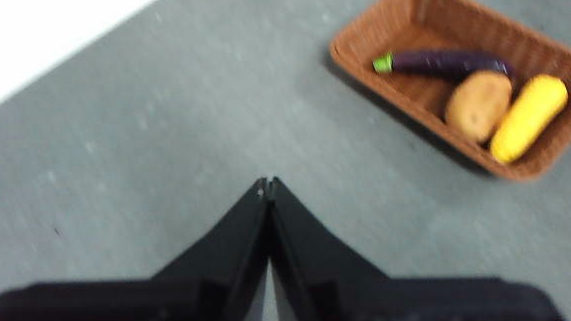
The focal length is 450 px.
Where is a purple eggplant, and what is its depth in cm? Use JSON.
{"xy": [454, 65], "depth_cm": 59.0}
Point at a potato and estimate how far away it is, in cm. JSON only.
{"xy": [477, 104], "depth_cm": 52.6}
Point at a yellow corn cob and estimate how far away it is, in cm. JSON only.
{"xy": [542, 99], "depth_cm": 51.8}
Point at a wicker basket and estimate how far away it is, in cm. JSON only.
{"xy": [421, 15], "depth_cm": 69.3}
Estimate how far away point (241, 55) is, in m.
0.731
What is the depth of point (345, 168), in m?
0.580
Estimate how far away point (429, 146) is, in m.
0.576
